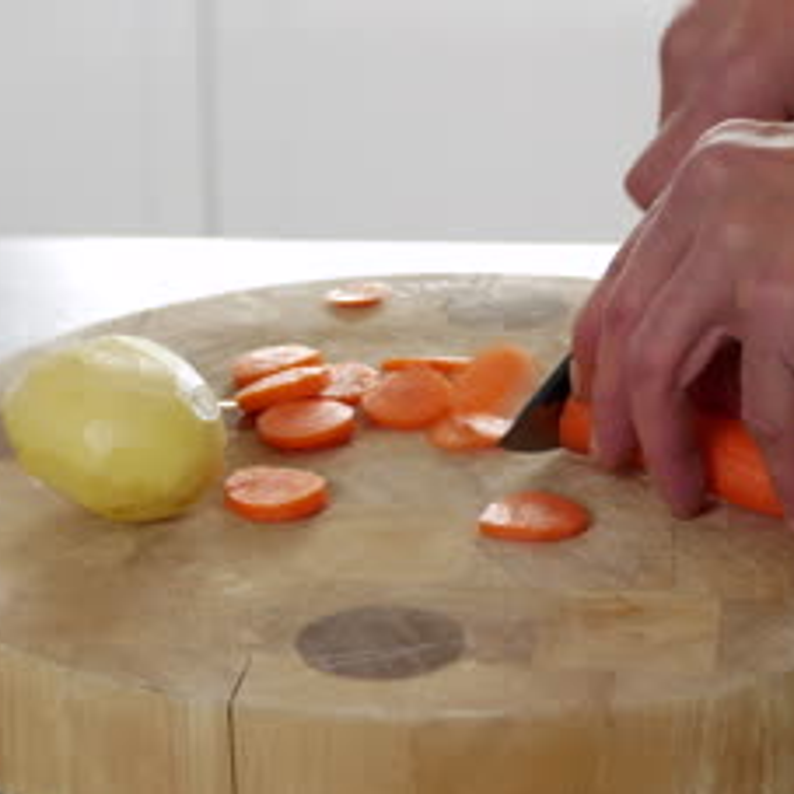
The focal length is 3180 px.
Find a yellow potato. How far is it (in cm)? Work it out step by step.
Position in the image: (117, 428)
Edge pixels: (8, 390), (218, 459)
Size in pixels = sqrt((218 - 8)^2 + (459 - 390)^2) = 221 px
Real size: about 8.1 cm
Depth = focal length * real size / size in pixels = 3180 * 8.1 / 221 = 116.6 cm
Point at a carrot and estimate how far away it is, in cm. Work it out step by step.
Position in the image: (718, 456)
Edge pixels: (564, 414), (771, 477)
Size in pixels = sqrt((771 - 564)^2 + (477 - 414)^2) = 216 px
Real size: about 8.0 cm
Depth = focal length * real size / size in pixels = 3180 * 8.0 / 216 = 117.8 cm
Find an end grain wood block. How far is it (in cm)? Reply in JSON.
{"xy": [442, 624], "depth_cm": 109.4}
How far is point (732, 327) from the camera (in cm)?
109.8
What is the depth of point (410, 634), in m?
1.086
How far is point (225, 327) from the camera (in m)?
1.381
